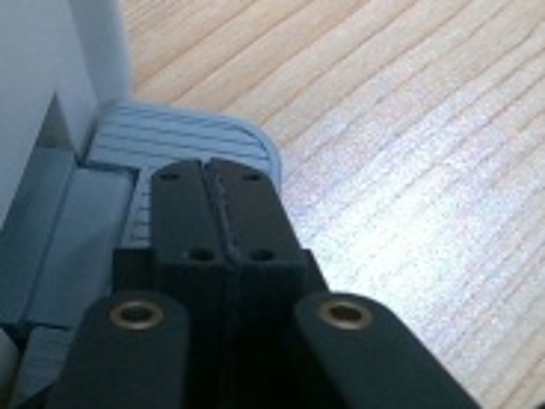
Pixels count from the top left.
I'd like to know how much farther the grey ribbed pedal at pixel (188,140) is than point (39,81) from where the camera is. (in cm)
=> Roughly 3.0 centimetres farther from the camera.
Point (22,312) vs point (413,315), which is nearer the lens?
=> That would be point (22,312).
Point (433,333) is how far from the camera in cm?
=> It's 11.9 centimetres away.
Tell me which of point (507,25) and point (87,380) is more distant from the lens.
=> Point (507,25), I'd say.
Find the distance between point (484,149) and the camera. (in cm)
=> Point (484,149) sits about 14.3 centimetres away.
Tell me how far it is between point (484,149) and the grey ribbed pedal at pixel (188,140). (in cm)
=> I get 6.2 centimetres.
